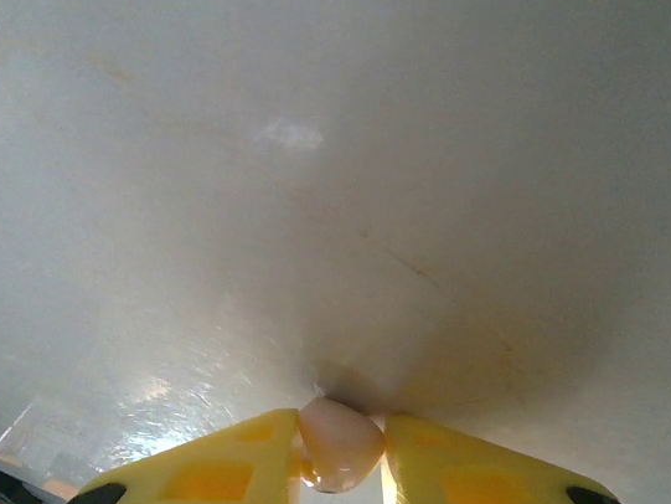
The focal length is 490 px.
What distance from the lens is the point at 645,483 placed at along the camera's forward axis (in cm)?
7.4

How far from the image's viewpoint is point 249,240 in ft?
0.224

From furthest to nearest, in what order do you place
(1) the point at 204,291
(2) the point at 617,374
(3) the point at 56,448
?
(3) the point at 56,448
(1) the point at 204,291
(2) the point at 617,374

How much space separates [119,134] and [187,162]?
0.40 inches

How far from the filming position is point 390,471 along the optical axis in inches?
3.21

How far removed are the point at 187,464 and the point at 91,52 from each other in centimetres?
5.6

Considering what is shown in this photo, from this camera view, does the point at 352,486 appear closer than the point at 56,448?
Yes

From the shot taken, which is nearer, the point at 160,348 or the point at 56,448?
the point at 160,348

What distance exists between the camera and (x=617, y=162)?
4.3 centimetres

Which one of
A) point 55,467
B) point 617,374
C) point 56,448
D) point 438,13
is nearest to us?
point 438,13

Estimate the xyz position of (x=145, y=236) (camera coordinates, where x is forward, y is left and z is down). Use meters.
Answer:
(0.077, 0.030, -0.002)

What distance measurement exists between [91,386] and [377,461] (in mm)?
89

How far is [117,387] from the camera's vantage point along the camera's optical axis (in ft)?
0.414

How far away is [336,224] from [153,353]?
0.064 meters

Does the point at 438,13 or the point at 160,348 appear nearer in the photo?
the point at 438,13

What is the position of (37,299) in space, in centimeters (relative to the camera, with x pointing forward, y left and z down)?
(10.7, 6.6, 1.1)

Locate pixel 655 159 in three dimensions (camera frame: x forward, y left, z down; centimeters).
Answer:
(4.2, -2.8, -0.8)

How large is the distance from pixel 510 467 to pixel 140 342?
75mm

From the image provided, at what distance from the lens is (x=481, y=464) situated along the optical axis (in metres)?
0.069

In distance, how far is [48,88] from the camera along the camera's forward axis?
0.062 m

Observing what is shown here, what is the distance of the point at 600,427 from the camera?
69 mm

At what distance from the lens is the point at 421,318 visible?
6.7 centimetres

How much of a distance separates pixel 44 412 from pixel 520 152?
18.4 cm
